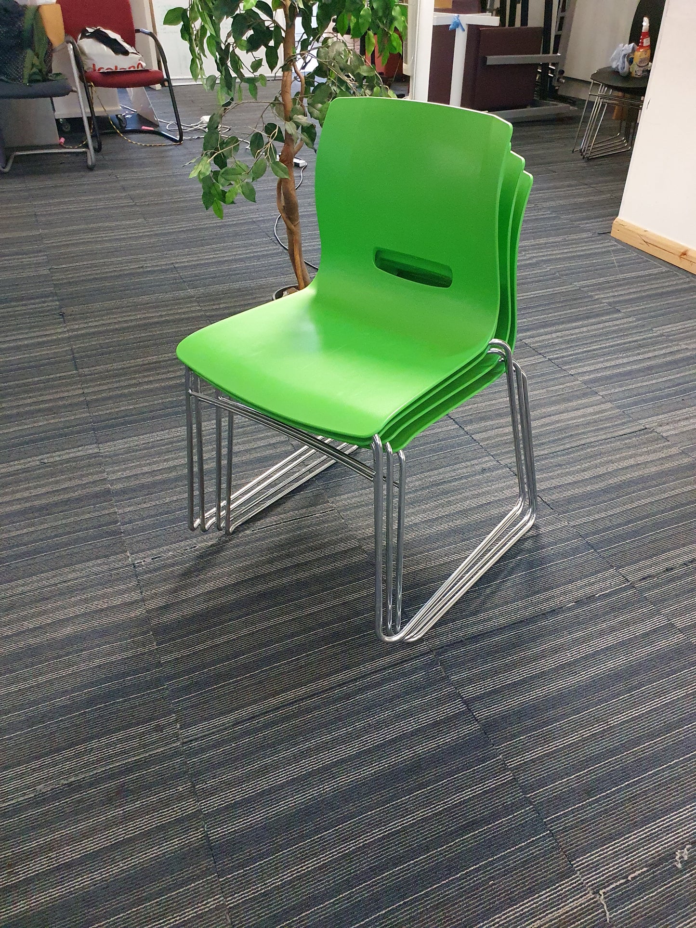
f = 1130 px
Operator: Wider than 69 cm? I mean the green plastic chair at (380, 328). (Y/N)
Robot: N
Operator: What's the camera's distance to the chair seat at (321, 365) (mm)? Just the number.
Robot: 1805
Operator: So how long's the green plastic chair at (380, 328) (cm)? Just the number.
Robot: 86.3
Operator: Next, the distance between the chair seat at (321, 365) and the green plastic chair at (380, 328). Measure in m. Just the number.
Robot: 0.163
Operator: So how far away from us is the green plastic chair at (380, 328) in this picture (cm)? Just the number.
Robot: 191.2
